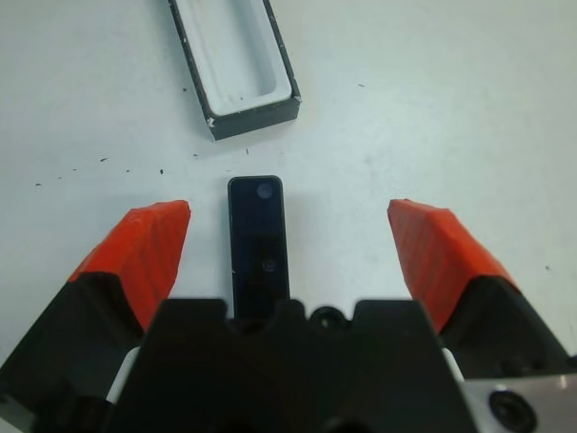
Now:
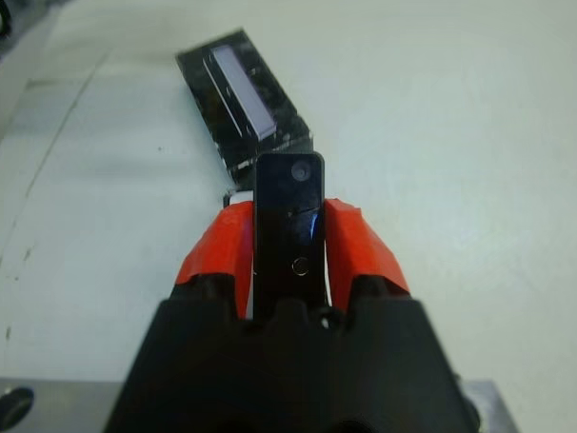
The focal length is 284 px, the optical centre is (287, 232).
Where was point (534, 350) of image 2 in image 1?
[445, 64]
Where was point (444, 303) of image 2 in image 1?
[377, 36]
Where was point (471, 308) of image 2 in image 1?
[398, 38]
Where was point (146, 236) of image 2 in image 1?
[72, 15]
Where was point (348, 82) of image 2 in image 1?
out of view
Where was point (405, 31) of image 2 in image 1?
out of view
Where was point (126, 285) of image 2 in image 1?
[67, 66]
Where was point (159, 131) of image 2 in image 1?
out of view
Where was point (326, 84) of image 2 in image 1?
out of view
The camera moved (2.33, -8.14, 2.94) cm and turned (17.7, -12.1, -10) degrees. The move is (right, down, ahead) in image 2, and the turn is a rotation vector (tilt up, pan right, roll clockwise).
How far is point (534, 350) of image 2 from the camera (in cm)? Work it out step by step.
In image 1: (445, 64)
Lens distortion: small
Corrected for the turn = (445, 64) rotated by (-17.7, 12.1, 10) degrees = (531, 185)
Disparity in y = 185 − 350 = -165 px
Pixels from centre = 185 − 232 = -47 px
Depth = (focal length × move down − pixels from centre × move ahead) / disparity = (284 × (-8.14) − (-47) × 2.94) / (-165) = (-2311.76 − (-138.18)) / (-165) = -2173.58 / (-165) = 13.2 cm
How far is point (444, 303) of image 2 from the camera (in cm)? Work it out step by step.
In image 1: (377, 36)
Lens distortion: small
Corrected for the turn = (377, 36) rotated by (-17.7, 12.1, 10) degrees = (455, 155)
Disparity in y = 155 − 303 = -148 px
Pixels from centre = 155 − 232 = -77 px
Depth = (focal length × move down − pixels from centre × move ahead) / disparity = (284 × (-8.14) − (-77) × 2.94) / (-148) = (-2311.76 − (-226.38)) / (-148) = -2085.38 / (-148) = 14.1 cm
